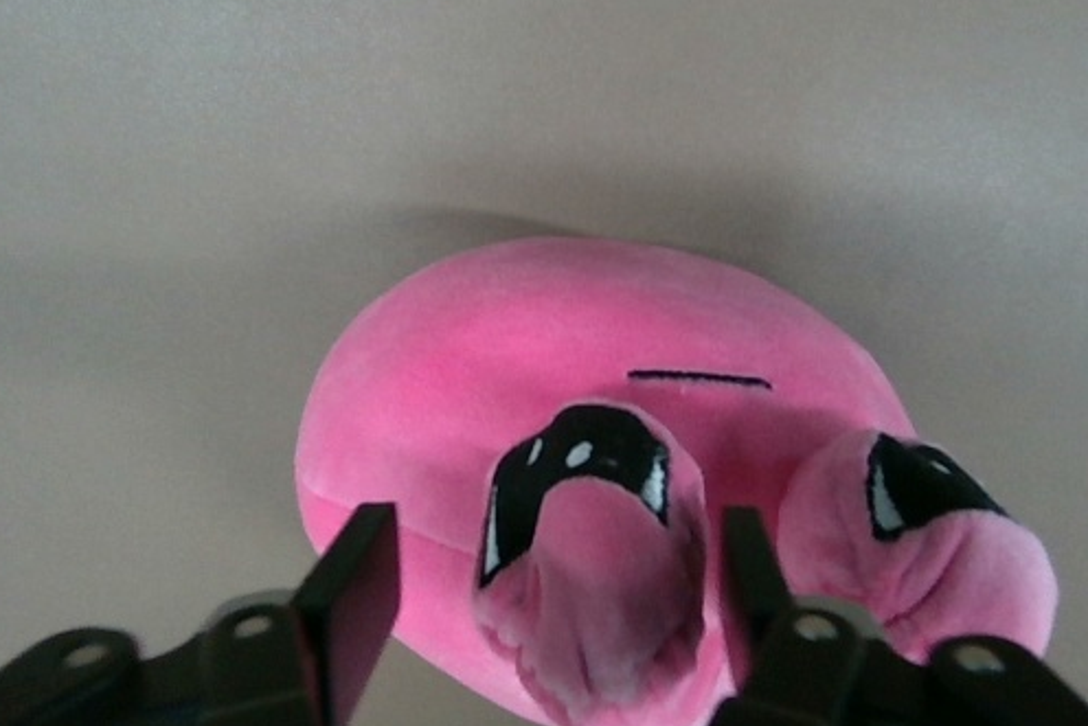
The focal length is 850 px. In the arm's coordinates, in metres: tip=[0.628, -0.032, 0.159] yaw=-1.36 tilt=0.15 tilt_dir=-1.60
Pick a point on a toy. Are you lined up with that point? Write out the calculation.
Toy: pixel (474, 415)
Spot straight below the gripper: (556, 576)
Offset right in the picture ≈ -0.015 m
Offset up in the picture ≈ 0.020 m
Picture right, in the arm's axes = (cos(yaw), sin(yaw)) = (cos(-1.36), sin(-1.36)) = (0.209, -0.978)
Picture up, in the arm's axes = (-sin(yaw), cos(yaw)) = (0.978, 0.209)
Move = offset right × picture right + offset up × picture up = -0.015 × (0.209, -0.978) + 0.020 × (0.978, 0.209) = (0.016, 0.019) m
New position = tip + move = (0.628, -0.032) + (0.016, 0.019) = (0.644, -0.013) m
Distance to move = √(0.016² + 0.019²) = 0.025 m
Lined up (within 0.02 m)? 0.025 ≥ 0.02, so no
